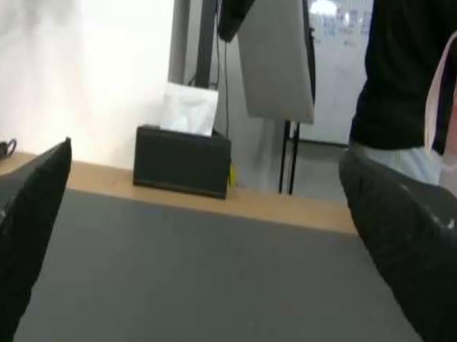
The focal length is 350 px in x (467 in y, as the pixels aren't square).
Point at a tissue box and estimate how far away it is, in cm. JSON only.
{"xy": [174, 161], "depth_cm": 72.0}
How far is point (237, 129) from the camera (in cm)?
309.6
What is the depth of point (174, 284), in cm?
36.5
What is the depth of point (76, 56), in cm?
87.3
